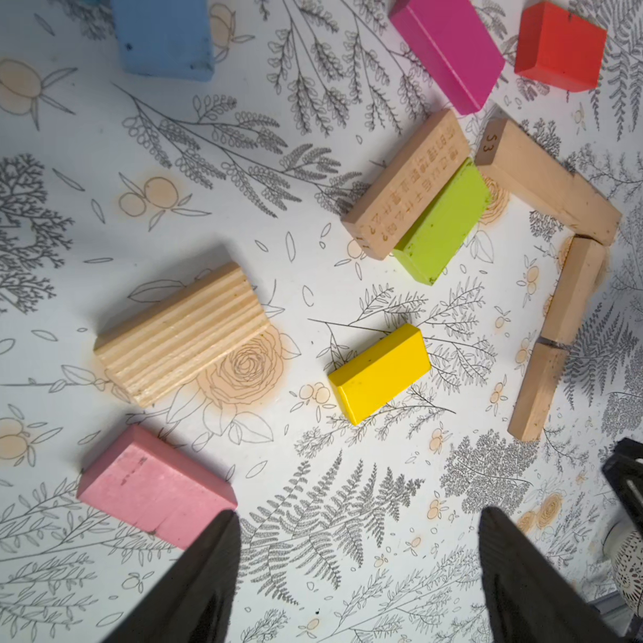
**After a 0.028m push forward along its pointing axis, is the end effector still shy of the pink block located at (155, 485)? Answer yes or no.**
Yes.

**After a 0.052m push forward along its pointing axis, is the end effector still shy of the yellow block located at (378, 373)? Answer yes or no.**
Yes.

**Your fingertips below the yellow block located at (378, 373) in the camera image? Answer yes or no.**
Yes.

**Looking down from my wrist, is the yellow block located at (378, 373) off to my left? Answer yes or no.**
No.

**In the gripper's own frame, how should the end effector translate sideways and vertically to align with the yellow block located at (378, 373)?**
Right 0.013m, down 0.026m.

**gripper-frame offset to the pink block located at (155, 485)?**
Left 0.084m, down 0.039m, forward 0.044m.

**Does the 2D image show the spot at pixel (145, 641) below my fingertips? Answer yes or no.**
Yes.

